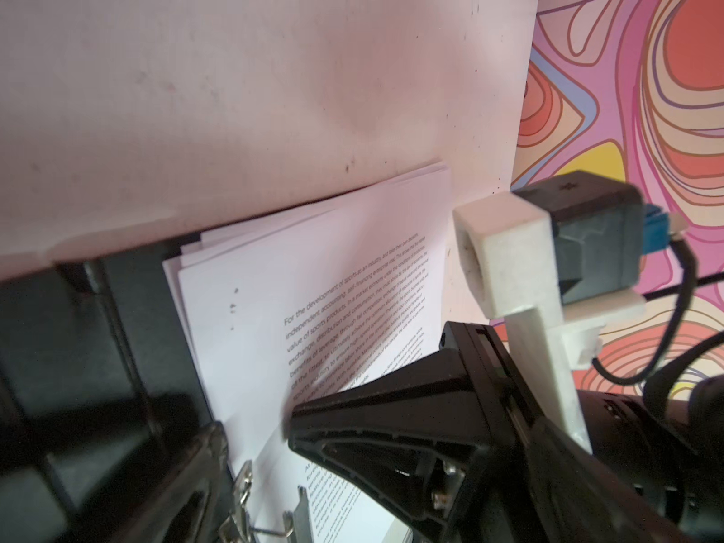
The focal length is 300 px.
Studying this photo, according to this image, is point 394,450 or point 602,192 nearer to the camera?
point 602,192

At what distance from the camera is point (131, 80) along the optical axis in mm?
74

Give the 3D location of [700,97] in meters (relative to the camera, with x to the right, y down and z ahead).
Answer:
(0.493, -0.237, 0.417)

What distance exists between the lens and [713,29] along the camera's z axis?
1.297ft

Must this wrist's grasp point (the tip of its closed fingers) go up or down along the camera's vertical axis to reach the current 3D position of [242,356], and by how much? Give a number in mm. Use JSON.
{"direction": "up", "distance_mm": 20}

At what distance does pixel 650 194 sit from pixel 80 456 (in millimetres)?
687

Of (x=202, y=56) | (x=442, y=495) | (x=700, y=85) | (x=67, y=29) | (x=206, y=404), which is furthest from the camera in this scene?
(x=700, y=85)

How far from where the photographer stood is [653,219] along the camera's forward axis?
0.091 meters

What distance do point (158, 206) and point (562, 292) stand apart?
11.9cm

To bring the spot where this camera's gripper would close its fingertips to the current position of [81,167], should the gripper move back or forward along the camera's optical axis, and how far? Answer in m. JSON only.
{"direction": "back", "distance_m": 0.025}

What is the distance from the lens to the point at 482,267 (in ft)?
0.301

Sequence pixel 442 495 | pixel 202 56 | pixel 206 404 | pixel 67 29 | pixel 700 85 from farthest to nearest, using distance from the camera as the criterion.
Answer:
pixel 700 85, pixel 442 495, pixel 206 404, pixel 202 56, pixel 67 29

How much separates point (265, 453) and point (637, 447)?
16.0 centimetres

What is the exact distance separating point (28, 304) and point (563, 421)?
0.505ft

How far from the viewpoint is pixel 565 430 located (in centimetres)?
10.8

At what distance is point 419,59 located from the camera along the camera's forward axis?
18.4 cm

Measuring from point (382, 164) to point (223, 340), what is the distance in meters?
0.117

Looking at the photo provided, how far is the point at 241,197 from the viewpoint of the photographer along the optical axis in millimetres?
103

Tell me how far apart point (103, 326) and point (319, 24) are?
4.64 inches

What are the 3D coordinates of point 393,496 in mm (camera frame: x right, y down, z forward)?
(15, 98, 143)

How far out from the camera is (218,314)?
104 millimetres

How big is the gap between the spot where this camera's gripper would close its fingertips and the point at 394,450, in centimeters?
6.3

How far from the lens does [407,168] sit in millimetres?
196

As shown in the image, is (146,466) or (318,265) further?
(318,265)

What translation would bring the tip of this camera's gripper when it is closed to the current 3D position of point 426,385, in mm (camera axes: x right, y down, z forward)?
(26, -2, 42)

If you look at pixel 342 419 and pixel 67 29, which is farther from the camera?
pixel 342 419

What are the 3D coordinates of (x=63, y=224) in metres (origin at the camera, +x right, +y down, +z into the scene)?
(-0.065, -0.010, 0.069)
